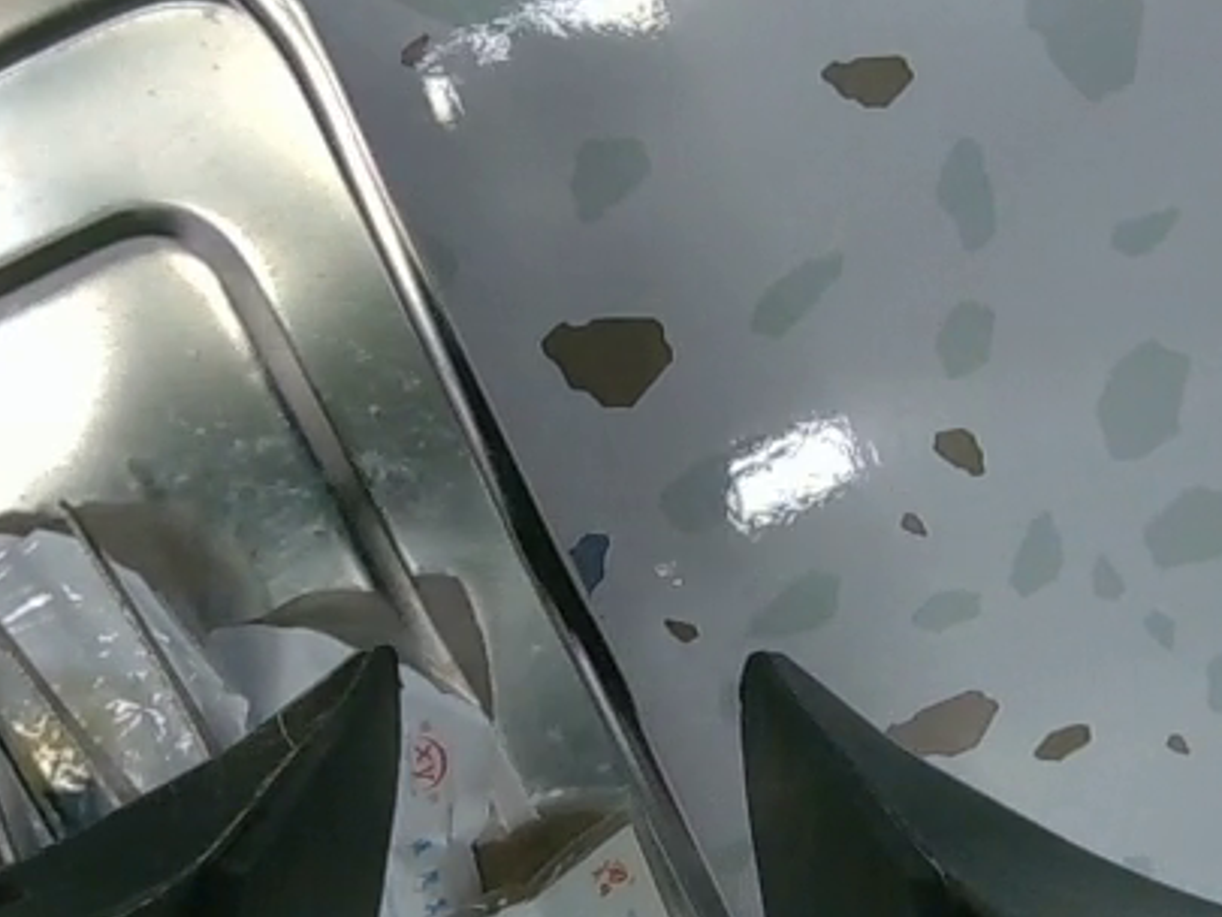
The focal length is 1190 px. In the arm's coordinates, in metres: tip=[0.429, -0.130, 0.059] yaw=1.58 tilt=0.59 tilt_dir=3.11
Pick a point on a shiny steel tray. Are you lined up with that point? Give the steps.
Shiny steel tray: pixel (16, 185)
Where the gripper would land: (564, 560)
Offset right in the image ≈ -0.081 m
Offset up in the image ≈ 0.061 m
Image right, in the arm's axes = (cos(yaw), sin(yaw)) = (cos(1.58), sin(1.58)) = (-0.009, 1.000)
Image up, in the arm's axes = (-sin(yaw), cos(yaw)) = (-1.000, -0.009)
Move = offset right × image right + offset up × image up = -0.081 × (-0.009, 1.000) + 0.061 × (-1.000, -0.009) = (-0.060, -0.082) m
Target = tip + move = (0.429, -0.130) + (-0.060, -0.082) = (0.369, -0.212) m
Length of the move = √((-0.060)² + (-0.082)²) = 0.102 m
Lined up (within 0.02 m)? 0.102 ≥ 0.02, so no
